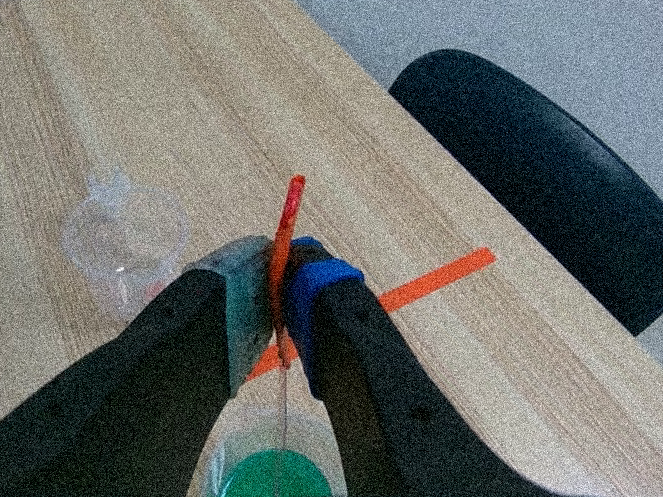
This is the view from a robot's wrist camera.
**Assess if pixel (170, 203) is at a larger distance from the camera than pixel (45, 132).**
No.

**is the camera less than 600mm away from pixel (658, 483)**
Yes.

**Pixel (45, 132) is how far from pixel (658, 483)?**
687mm.

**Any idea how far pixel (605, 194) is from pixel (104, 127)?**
570mm.

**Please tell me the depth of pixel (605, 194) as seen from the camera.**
549mm.

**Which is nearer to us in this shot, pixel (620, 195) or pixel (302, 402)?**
Pixel (302, 402).

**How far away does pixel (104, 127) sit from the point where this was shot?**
561mm.

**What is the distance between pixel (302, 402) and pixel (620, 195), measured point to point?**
409mm.

